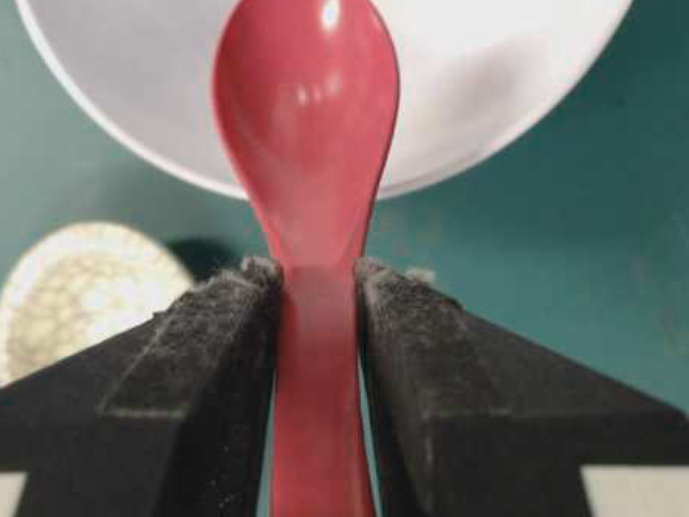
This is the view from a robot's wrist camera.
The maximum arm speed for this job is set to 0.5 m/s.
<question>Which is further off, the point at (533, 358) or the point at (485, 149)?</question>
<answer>point at (485, 149)</answer>
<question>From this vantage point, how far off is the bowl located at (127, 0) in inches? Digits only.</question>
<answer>10.1</answer>
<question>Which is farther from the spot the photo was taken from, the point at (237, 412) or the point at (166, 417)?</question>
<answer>point at (237, 412)</answer>
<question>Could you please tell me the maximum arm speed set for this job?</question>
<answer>The maximum arm speed is 0.5 m/s.</answer>
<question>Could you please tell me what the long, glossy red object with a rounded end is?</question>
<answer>A red spoon</answer>
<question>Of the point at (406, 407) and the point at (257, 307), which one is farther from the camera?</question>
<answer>point at (257, 307)</answer>
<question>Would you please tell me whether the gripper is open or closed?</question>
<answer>Closed around an object</answer>
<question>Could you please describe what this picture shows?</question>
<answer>A gripper with dark fingers holds a red spoon above a teal surface, with a round white dish behind it and a round cream-colored object with a textured pattern at the left.</answer>
